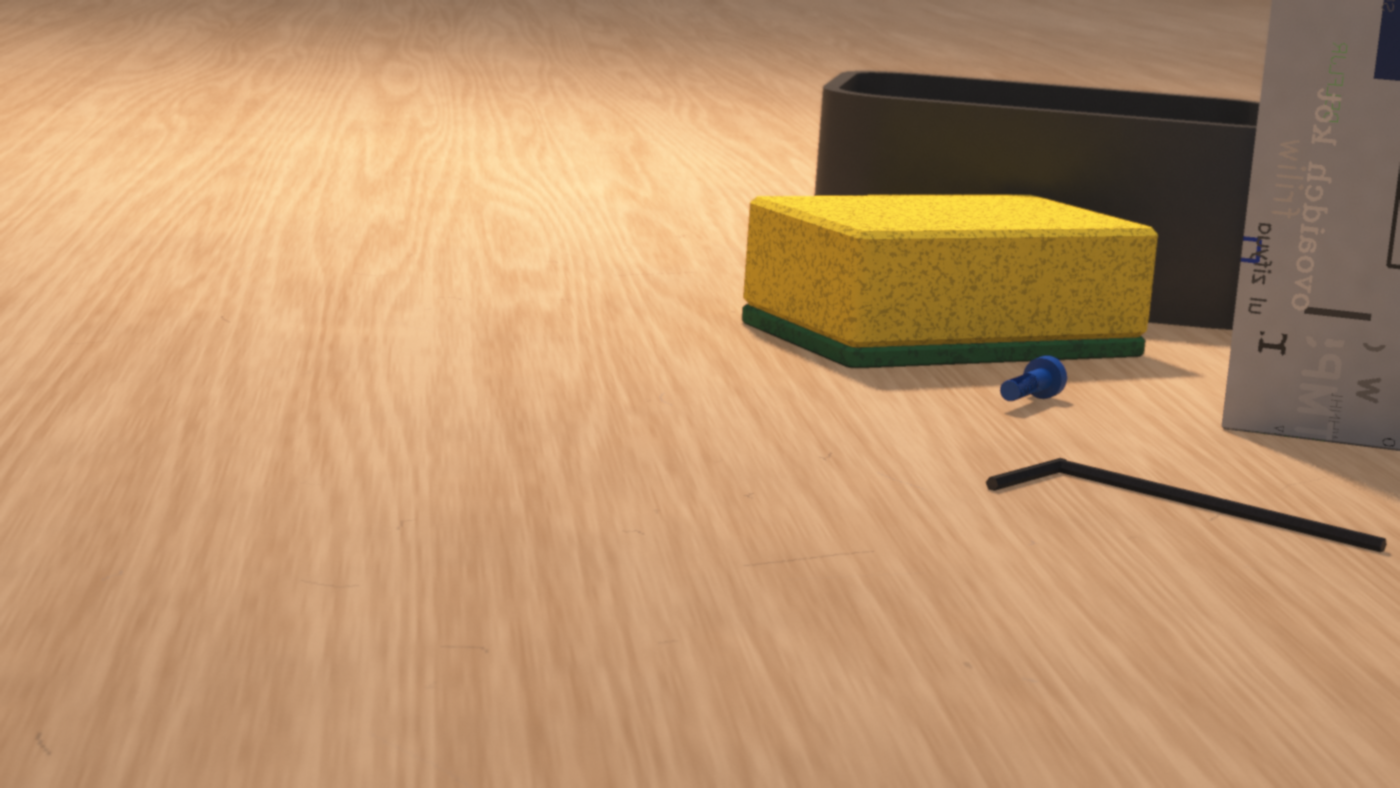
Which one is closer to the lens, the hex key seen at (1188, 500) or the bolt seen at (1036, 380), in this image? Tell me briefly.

Going with the hex key.

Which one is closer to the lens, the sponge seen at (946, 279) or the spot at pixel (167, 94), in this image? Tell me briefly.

Going with the sponge seen at (946, 279).

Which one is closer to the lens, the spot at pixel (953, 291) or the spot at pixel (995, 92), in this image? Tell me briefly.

Going with the spot at pixel (953, 291).

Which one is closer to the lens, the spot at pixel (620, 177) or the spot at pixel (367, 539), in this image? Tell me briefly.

Going with the spot at pixel (367, 539).

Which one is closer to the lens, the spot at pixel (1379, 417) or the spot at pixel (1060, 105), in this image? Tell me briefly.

Going with the spot at pixel (1379, 417).

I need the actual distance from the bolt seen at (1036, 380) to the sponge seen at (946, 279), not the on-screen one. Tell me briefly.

That's roughly 0.054 meters.

